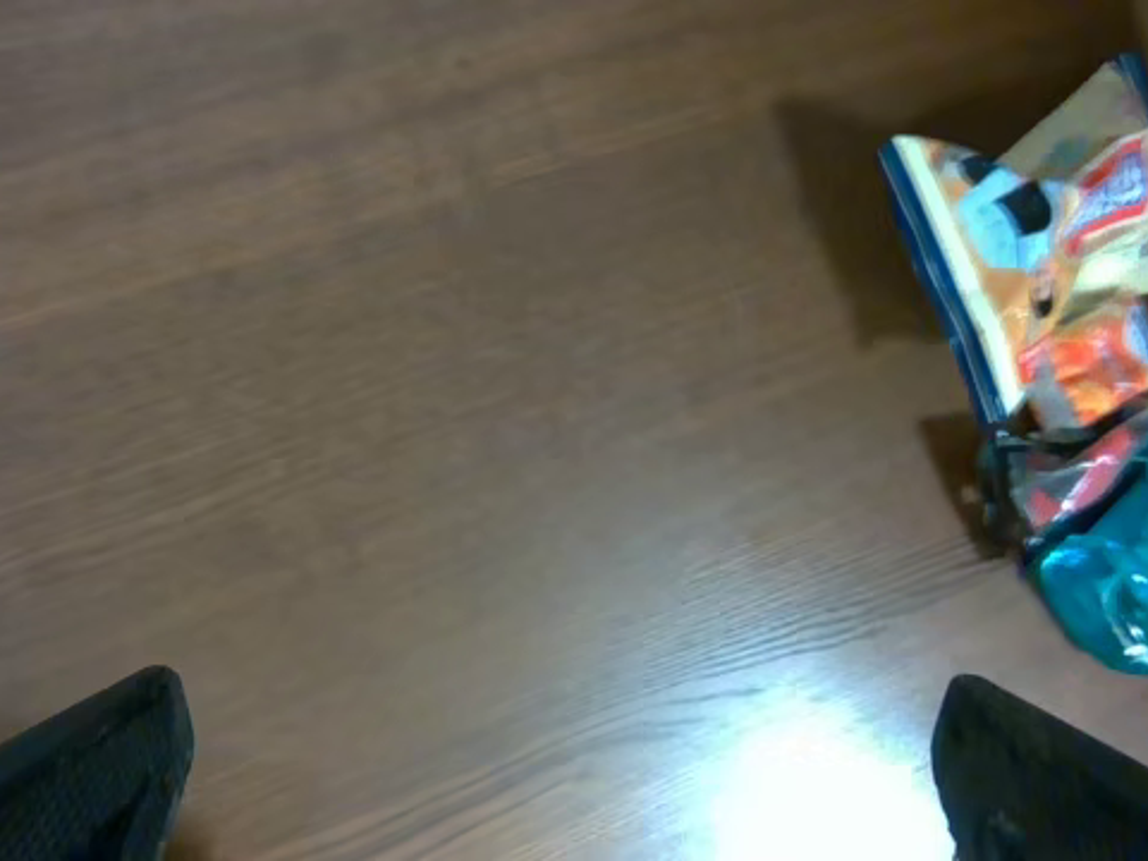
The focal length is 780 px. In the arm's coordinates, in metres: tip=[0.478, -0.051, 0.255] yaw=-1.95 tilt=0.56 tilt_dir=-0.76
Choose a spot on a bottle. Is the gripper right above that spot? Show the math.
Bottle: pixel (1132, 575)
Spot straight below the gripper: (430, 555)
Offset right in the image: about 0.351 m
Offset up in the image: about -0.013 m
Image right, in the arm's axes = (cos(yaw), sin(yaw)) = (cos(-1.95), sin(-1.95)) = (-0.370, -0.929)
Image up, in the arm's axes = (-sin(yaw), cos(yaw)) = (0.929, -0.370)
Move = offset right * image right + offset up * image up = 0.351 * (-0.370, -0.929) + (-0.013) * (0.929, -0.370) = (-0.142, -0.321) m
Goal = tip + move = (0.478, -0.051) + (-0.142, -0.321) = (0.336, -0.372) m
Length of the move = sqrt((-0.142)^2 + (-0.321)^2) = 0.351 m
Lined up (within 0.02 m)? 0.351 >= 0.02, so no
